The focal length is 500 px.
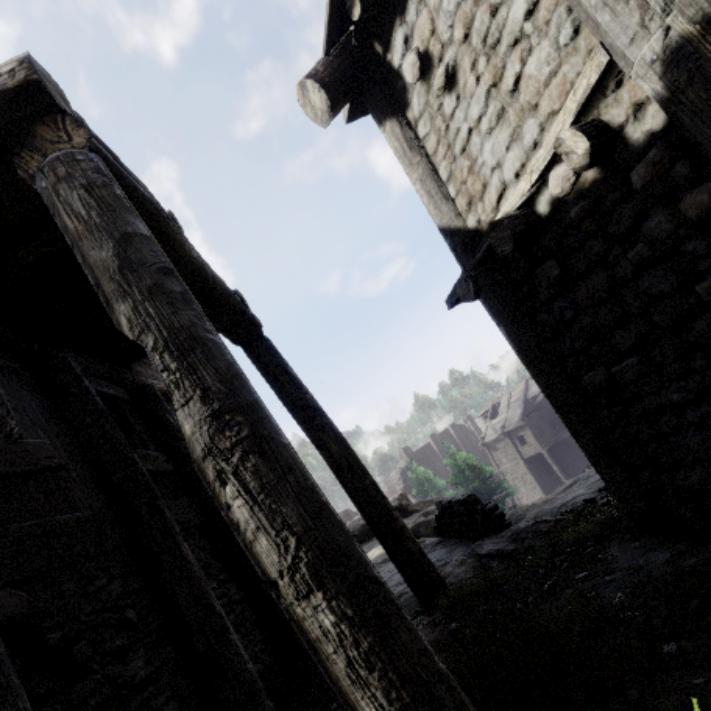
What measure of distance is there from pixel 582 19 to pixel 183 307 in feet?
10.5

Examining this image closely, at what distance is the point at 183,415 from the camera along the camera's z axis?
235 centimetres

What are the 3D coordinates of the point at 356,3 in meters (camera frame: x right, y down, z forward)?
(-0.03, -3.47, 5.19)

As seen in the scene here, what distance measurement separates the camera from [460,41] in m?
4.70

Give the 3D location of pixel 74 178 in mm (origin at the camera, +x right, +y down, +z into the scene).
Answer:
(-1673, -1034, 2853)

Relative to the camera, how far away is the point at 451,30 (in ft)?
15.6

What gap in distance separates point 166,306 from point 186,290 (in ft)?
0.66

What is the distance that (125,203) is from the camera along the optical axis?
2916 mm

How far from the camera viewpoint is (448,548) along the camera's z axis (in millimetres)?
10086

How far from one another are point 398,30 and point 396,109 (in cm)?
74

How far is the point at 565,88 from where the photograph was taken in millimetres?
3912

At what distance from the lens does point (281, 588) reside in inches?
83.9

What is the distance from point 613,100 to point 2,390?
5.39 meters

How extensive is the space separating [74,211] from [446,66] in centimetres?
369

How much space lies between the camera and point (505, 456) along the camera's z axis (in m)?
47.4

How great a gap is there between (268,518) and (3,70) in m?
3.33

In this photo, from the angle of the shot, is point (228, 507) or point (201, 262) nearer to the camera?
point (228, 507)

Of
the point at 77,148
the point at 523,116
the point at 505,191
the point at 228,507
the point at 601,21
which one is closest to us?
the point at 228,507

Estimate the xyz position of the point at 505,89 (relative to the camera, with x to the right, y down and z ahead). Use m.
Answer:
(1.21, -2.19, 4.42)

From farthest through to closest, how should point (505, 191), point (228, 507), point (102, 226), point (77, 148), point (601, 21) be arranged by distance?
point (505, 191) → point (601, 21) → point (77, 148) → point (102, 226) → point (228, 507)

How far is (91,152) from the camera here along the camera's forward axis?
3070 millimetres

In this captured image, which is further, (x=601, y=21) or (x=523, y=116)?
(x=523, y=116)

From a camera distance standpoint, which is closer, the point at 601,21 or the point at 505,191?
the point at 601,21
